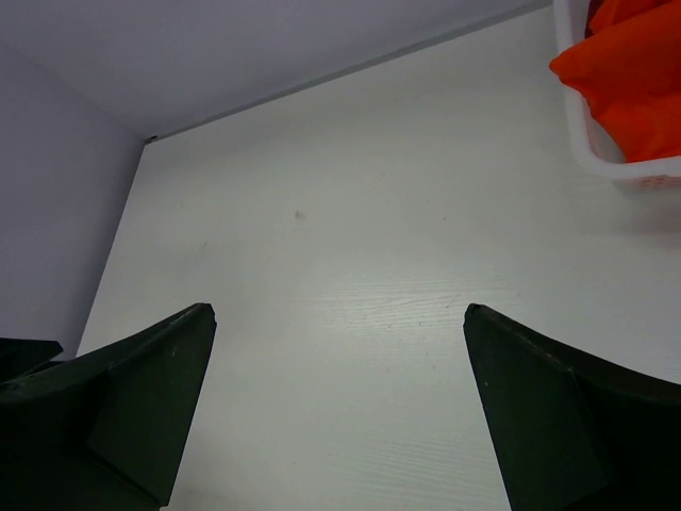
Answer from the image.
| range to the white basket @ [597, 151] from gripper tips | 33.1 centimeters |
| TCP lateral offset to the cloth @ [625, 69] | right by 23.1 centimeters |
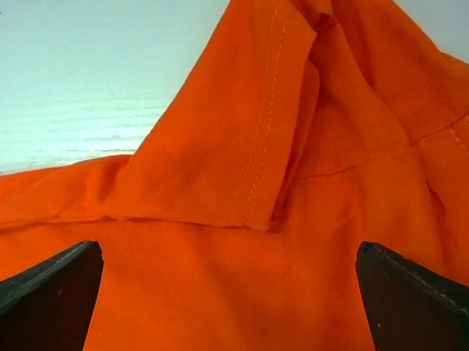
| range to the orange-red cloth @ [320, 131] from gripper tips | 8.4 centimeters |
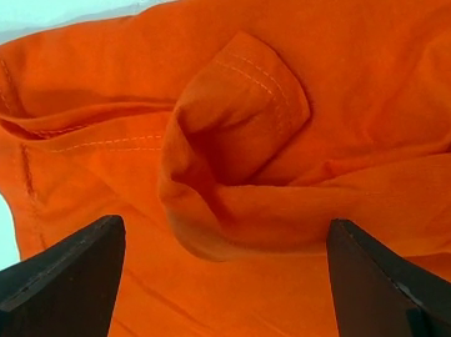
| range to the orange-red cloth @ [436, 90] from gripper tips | 9.8 centimeters |
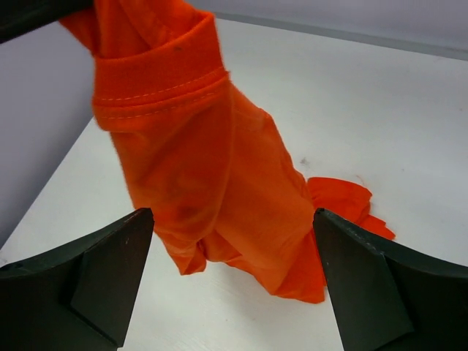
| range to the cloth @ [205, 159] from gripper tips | 3.2 centimeters |
